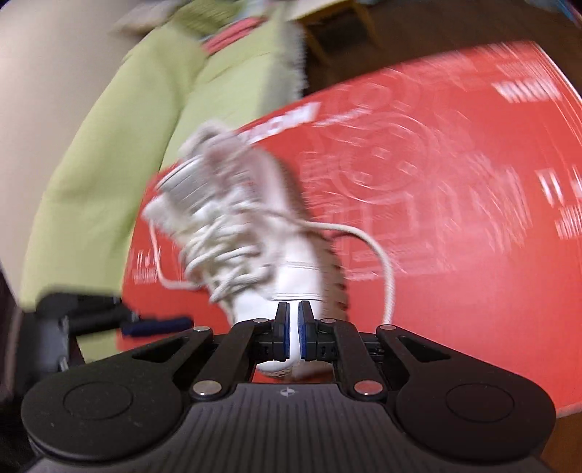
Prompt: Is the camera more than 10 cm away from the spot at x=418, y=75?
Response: Yes.

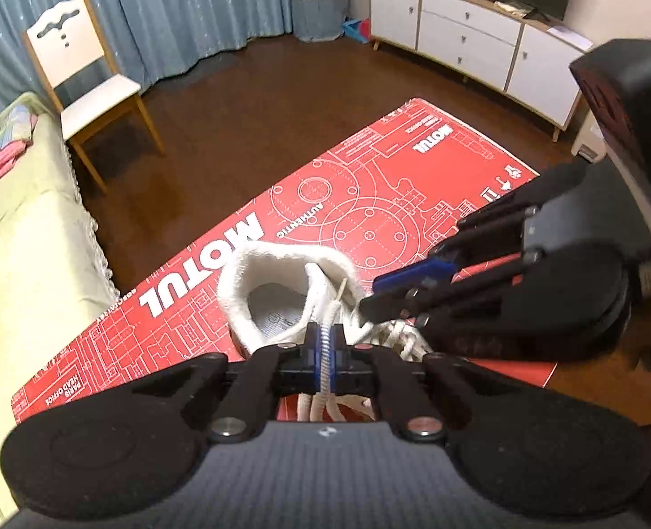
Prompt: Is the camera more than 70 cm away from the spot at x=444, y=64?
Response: Yes.

